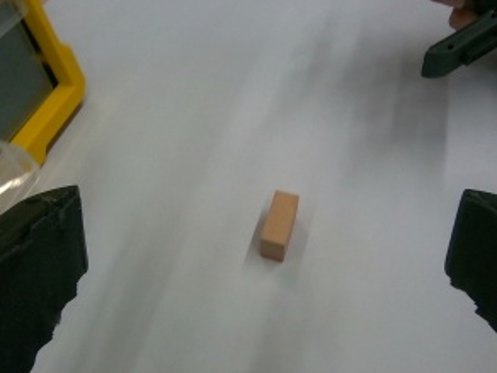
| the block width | 1.6 cm. |
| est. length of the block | 4.0 cm. |
